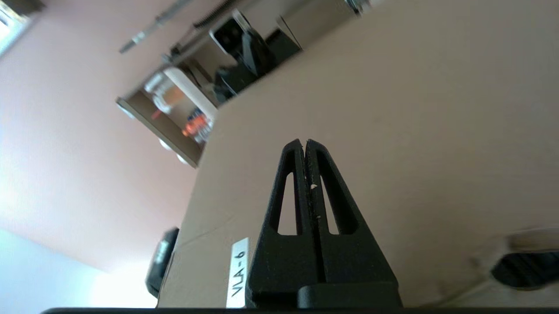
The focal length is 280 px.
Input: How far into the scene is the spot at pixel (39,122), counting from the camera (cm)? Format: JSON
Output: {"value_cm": 141.6}
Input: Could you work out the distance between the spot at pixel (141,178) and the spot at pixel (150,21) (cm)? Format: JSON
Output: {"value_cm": 89.7}
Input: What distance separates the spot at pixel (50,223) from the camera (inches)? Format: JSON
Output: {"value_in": 70.2}
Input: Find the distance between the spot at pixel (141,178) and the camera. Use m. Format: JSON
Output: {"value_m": 1.671}
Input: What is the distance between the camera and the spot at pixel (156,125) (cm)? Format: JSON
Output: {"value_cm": 137.6}
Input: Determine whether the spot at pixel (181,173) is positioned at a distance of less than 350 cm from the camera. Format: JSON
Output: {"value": true}
